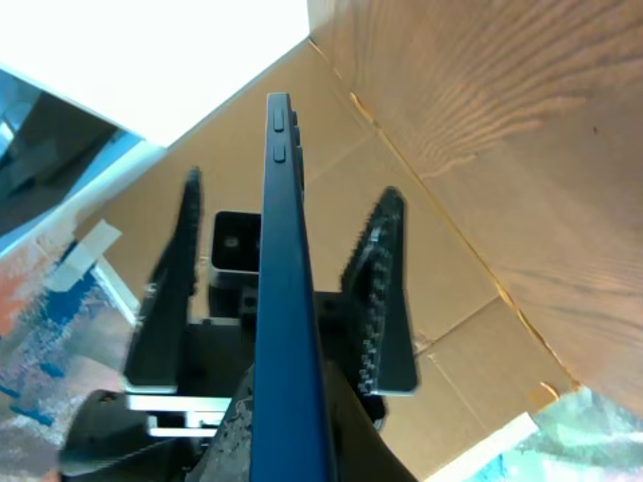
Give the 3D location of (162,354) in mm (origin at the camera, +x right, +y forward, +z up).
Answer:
(-57, 150, -40)

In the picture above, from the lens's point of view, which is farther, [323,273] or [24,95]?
[323,273]

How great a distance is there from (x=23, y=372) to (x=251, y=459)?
1.01 meters

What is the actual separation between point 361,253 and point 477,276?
27.72 inches

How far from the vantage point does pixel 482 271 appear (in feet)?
2.73

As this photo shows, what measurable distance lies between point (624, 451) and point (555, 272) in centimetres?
53.2

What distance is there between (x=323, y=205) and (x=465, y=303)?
322 millimetres

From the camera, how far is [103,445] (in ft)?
0.70

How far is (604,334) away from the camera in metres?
0.56

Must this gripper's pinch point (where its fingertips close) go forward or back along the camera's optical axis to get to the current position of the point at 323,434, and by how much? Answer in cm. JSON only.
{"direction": "back", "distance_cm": 3.2}

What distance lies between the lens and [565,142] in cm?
36.2

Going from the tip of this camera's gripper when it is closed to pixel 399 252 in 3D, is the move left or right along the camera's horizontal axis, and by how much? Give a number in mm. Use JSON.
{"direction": "right", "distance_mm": 37}

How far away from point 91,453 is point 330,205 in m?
0.67

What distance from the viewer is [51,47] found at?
0.47 meters

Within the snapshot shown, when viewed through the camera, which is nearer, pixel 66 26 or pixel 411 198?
pixel 66 26

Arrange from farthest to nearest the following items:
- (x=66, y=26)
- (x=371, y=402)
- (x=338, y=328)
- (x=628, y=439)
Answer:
(x=628, y=439) > (x=66, y=26) > (x=338, y=328) > (x=371, y=402)

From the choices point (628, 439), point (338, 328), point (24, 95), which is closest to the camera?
point (338, 328)

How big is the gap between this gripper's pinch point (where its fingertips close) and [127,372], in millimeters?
82

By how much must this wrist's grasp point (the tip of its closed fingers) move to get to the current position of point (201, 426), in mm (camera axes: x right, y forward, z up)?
(-38, 73, -39)

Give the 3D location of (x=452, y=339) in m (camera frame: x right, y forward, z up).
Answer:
(0.243, 0.841, -0.185)

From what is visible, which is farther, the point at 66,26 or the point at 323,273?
the point at 323,273

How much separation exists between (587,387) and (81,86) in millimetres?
937

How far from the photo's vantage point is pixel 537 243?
54.9cm

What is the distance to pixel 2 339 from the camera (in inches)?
33.03

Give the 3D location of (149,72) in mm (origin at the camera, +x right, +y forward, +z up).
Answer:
(-256, 621, 250)

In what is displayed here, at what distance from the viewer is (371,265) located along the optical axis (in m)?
0.18

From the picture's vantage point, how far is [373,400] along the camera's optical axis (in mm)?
183
